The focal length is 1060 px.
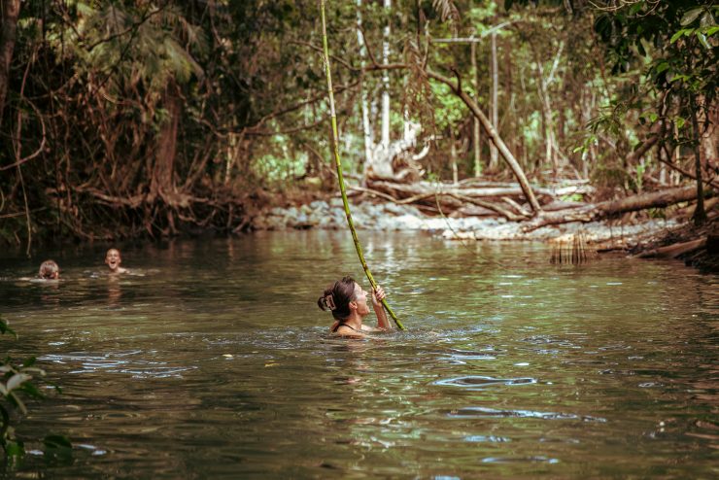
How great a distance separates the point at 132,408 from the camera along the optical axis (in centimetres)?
693

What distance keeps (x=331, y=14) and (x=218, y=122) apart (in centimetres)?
486

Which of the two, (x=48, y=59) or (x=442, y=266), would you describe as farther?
(x=48, y=59)

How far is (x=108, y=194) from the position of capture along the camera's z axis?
27.9m

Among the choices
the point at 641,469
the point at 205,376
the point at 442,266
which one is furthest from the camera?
the point at 442,266

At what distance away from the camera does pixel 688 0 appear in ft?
38.4

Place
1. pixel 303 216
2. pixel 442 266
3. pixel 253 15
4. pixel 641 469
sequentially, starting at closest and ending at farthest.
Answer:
1. pixel 641 469
2. pixel 442 266
3. pixel 253 15
4. pixel 303 216

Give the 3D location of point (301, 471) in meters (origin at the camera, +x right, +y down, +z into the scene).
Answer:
(-0.29, 1.16, 5.30)

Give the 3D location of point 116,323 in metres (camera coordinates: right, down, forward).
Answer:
(-2.71, 0.92, 11.80)

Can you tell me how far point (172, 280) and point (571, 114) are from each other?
33872mm

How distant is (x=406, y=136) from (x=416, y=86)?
69.6 feet

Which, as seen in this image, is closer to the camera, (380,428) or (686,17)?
(380,428)

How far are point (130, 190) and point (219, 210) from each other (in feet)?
15.9

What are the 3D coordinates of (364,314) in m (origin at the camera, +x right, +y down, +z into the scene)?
(0.05, 0.71, 10.16)

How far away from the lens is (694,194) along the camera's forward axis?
21016 mm

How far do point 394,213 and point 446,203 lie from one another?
8.21ft

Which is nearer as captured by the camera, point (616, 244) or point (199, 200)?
point (616, 244)

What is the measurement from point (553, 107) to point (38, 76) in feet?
94.5

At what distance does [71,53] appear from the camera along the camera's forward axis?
2389 centimetres

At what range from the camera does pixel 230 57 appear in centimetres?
2973

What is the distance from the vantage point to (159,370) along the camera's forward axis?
27.8 feet

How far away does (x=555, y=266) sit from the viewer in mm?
18047

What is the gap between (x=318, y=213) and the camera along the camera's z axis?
35969mm
